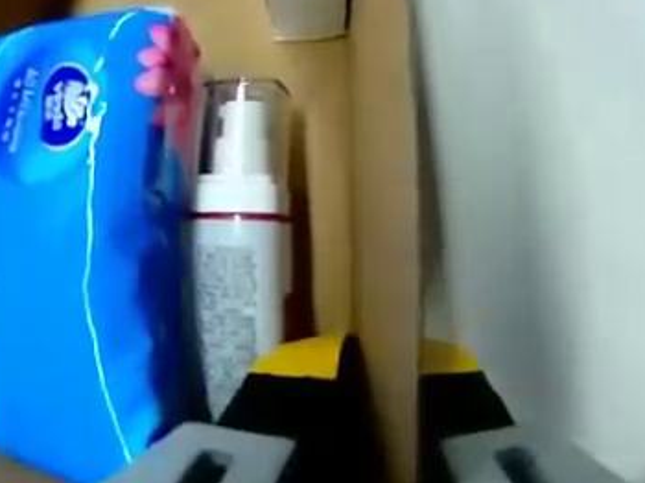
From the lens, pixel (207, 327) is about ten centimetres away.
The camera sees pixel (131, 364) at a depth of eight centimetres.
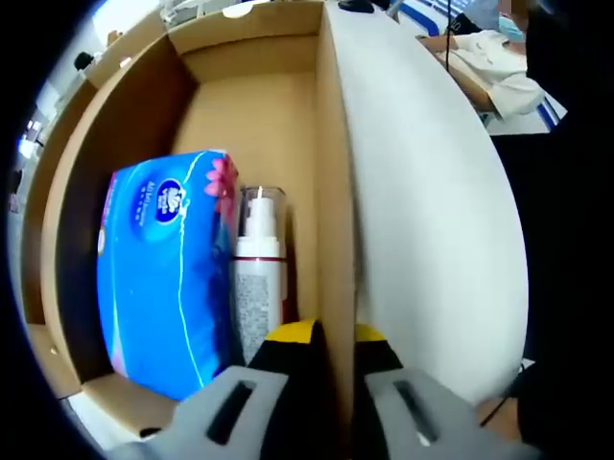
From the lens, pixel (371, 206) is about fifteen centimetres away.
The camera sees pixel (400, 356) at a depth of twelve centimetres.
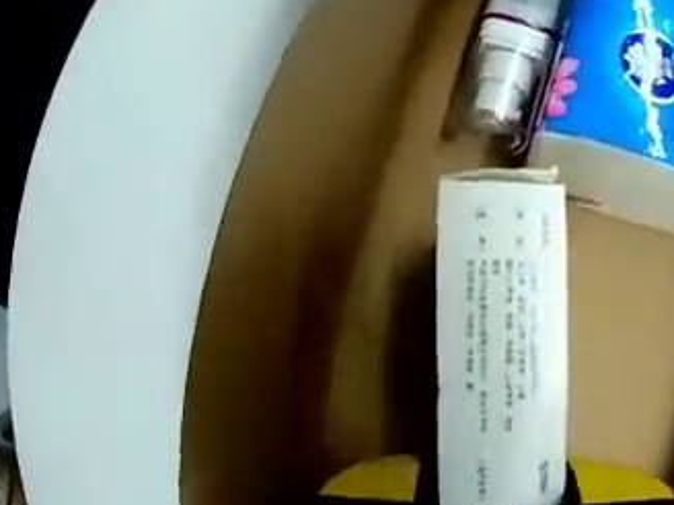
From the lens, pixel (142, 430) is about eighteen centimetres away.
The camera sees pixel (475, 428) at a depth of eight centimetres.
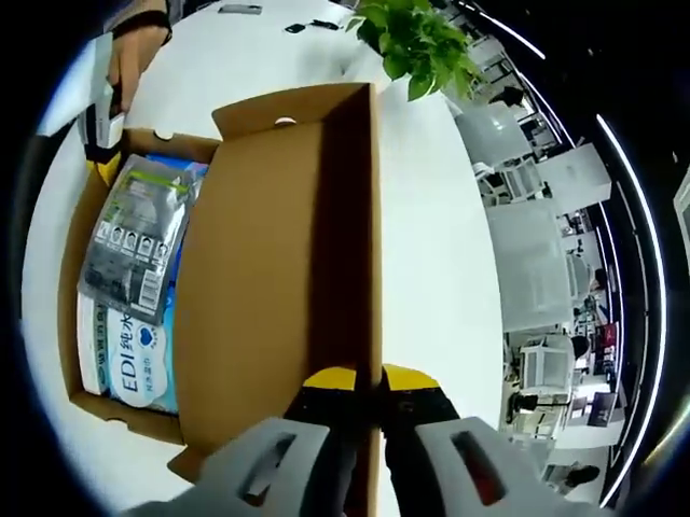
From the lens, pixel (207, 377) is about twelve centimetres away.
The camera sees pixel (326, 133) at a depth of eighteen centimetres.
